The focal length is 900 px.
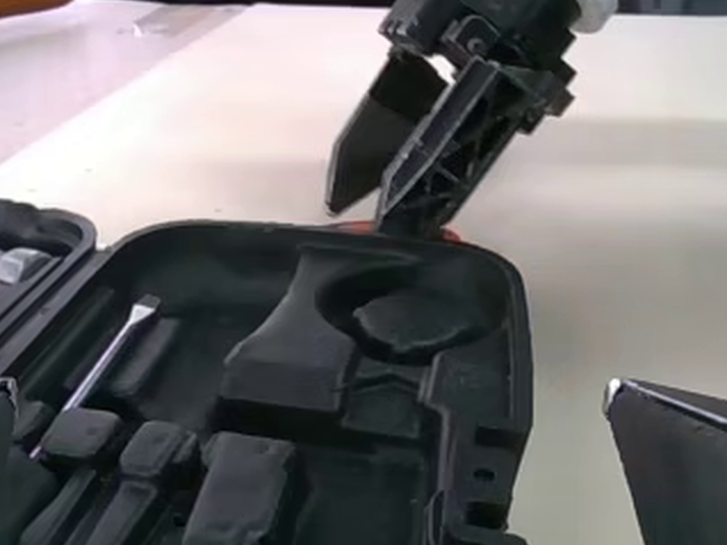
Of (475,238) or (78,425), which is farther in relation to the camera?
(475,238)

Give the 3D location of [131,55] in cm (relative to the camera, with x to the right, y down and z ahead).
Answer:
(-17.7, -16.4, 68.6)

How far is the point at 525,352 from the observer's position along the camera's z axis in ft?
0.831

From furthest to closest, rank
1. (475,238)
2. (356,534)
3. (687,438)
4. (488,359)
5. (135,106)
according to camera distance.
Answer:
(135,106) > (475,238) > (488,359) > (356,534) > (687,438)

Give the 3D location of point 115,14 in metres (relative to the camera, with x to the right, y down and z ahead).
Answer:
(-0.229, -0.236, 0.832)

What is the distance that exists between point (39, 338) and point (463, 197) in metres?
0.157

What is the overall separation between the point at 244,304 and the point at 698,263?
0.176 meters

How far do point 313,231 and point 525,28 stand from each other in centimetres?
9.6

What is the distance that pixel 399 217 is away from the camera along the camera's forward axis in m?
0.333

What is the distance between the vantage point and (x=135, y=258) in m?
0.315

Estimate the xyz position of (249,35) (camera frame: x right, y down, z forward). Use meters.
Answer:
(-0.094, -0.189, 0.740)

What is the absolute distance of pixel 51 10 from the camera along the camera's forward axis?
2.559 feet

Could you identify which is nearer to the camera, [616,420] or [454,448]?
[616,420]

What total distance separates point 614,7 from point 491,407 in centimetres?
15.6

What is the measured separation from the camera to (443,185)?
330 millimetres

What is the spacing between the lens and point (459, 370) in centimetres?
25.1

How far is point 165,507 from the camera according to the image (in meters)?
0.210

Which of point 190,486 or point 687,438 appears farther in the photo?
point 190,486

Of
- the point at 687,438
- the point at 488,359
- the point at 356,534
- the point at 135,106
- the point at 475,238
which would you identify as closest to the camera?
the point at 687,438

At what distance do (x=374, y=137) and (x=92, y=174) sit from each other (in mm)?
162

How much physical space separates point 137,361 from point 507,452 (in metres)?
0.116

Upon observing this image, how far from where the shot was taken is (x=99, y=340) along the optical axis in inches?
10.81

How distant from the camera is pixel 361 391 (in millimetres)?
258
